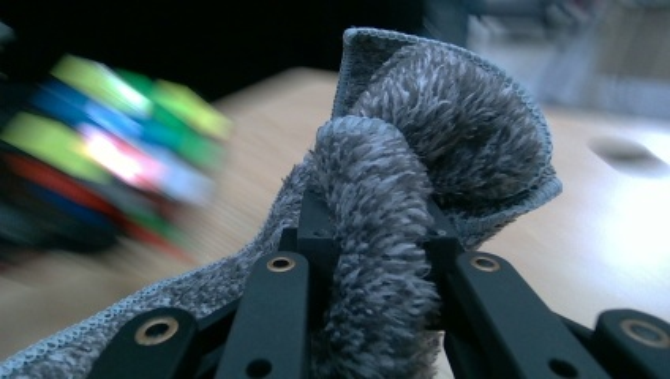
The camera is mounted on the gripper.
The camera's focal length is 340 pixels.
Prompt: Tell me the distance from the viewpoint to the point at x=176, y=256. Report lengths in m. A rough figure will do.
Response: 0.31 m.

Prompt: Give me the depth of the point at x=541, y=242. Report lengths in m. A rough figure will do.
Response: 0.27 m.

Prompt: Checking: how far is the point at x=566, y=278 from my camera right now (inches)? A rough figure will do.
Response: 9 in.

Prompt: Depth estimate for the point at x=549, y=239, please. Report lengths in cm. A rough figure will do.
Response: 27 cm.

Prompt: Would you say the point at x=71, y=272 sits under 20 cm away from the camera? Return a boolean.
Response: False

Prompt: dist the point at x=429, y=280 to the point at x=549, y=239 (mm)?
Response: 244 mm.

